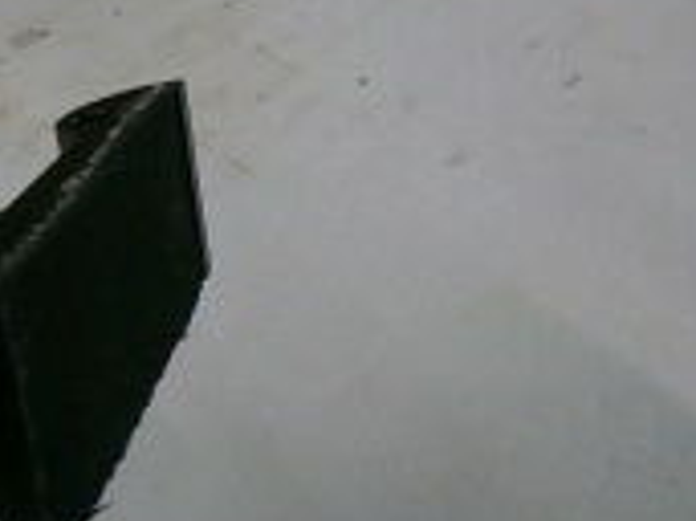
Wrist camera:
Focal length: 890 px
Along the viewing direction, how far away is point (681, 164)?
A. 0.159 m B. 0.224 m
A
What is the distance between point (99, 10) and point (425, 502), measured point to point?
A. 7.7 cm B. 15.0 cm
B
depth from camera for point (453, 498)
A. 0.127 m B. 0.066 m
A
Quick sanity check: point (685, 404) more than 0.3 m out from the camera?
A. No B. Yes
A
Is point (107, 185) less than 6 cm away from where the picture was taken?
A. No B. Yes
A
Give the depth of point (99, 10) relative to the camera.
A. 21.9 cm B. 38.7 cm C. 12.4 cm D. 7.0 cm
A
